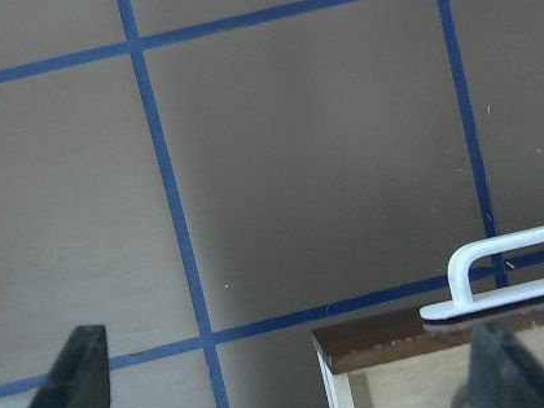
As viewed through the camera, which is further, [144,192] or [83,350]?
[144,192]

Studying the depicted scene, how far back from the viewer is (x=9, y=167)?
0.46 m

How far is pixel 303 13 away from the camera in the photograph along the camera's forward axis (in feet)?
1.54

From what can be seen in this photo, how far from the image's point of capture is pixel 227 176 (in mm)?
473

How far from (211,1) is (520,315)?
31.1 cm

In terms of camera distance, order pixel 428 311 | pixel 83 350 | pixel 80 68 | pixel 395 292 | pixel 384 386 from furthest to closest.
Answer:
pixel 395 292, pixel 80 68, pixel 384 386, pixel 428 311, pixel 83 350

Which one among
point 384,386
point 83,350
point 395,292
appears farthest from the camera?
point 395,292

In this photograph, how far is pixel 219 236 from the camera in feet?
1.56

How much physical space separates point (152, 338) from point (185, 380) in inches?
1.68

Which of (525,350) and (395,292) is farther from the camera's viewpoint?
(395,292)

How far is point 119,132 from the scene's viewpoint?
46.4 centimetres

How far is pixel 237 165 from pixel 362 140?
100mm

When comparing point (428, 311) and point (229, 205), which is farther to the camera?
point (229, 205)

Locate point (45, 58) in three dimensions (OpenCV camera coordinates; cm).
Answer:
(-17.4, -11.2, 45.5)

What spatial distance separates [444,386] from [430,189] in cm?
16.4

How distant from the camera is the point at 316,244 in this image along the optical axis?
1.584 ft

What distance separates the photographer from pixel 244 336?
1.587ft

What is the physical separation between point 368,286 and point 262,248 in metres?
0.09

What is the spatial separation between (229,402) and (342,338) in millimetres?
191

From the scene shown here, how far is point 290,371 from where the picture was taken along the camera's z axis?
489 millimetres

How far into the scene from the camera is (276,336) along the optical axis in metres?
0.49

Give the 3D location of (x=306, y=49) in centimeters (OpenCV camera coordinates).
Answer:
(2.7, -12.0, 47.1)

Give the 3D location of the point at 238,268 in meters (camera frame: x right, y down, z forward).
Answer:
(-0.026, 0.051, 0.480)
